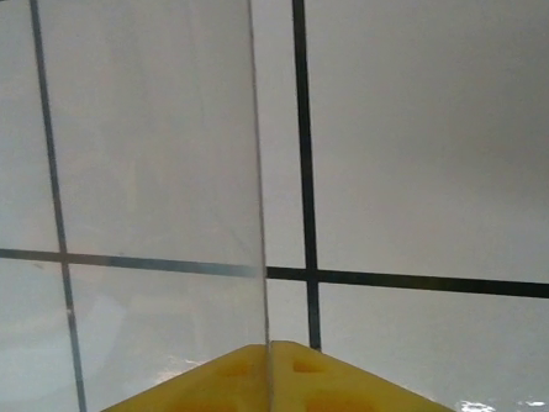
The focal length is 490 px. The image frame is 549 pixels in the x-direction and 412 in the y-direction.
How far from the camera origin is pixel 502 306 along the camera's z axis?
0.131 meters

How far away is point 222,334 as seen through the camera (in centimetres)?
16.6

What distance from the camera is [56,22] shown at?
0.543 ft

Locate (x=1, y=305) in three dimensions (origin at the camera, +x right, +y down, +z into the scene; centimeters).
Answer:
(-11.6, 4.2, 20.3)

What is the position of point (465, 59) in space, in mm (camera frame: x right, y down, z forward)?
(48, -37, 124)

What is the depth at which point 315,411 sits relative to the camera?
0.230 feet

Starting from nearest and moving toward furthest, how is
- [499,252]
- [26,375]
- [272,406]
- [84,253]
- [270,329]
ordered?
[272,406] < [499,252] < [270,329] < [84,253] < [26,375]

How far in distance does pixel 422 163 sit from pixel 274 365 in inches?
2.98

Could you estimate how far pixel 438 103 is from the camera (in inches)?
5.03

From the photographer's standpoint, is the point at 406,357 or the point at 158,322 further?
the point at 158,322

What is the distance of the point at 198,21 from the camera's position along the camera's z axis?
0.146 m

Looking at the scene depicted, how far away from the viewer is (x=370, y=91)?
133 millimetres

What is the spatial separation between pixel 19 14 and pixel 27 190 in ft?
0.215

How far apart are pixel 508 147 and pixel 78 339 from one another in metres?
0.166

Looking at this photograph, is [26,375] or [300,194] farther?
[26,375]

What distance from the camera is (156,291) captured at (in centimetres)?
17.2

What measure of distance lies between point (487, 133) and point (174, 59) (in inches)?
3.71
